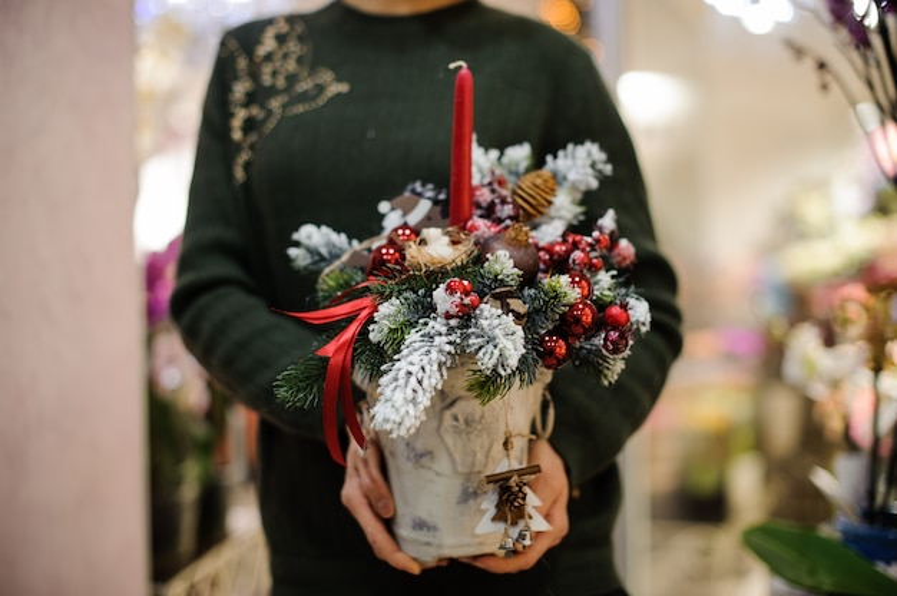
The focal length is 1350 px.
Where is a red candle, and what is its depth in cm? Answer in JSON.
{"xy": [462, 148], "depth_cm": 124.7}
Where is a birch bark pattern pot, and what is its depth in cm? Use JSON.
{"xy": [456, 466], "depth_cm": 124.8}
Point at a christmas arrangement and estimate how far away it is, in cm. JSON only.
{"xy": [464, 330], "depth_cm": 112.9}
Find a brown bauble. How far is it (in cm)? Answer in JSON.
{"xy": [515, 250], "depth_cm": 118.1}
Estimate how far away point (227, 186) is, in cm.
156.6
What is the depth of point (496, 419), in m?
1.238
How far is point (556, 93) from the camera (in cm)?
156.5
